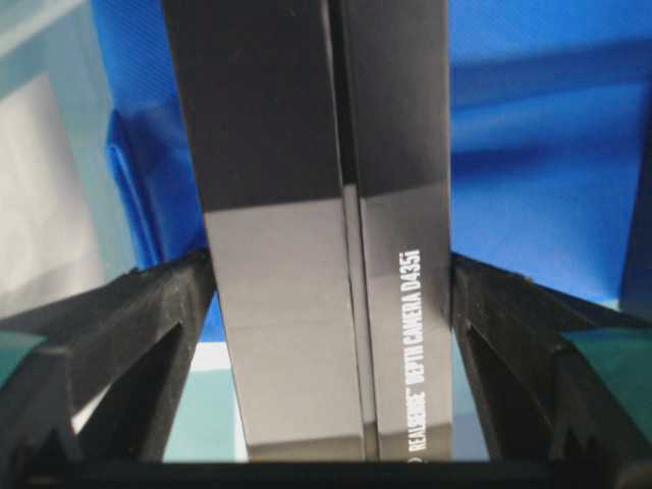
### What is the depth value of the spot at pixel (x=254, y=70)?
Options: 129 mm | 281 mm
129 mm

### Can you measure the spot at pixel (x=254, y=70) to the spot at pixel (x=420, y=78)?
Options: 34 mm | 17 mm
34 mm

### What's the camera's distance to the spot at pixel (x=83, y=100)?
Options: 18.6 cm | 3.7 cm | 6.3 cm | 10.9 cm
18.6 cm

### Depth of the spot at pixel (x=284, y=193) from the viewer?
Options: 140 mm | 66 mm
140 mm

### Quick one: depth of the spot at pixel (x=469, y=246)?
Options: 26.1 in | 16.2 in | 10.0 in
10.0 in

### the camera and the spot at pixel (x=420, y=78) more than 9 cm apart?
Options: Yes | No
Yes

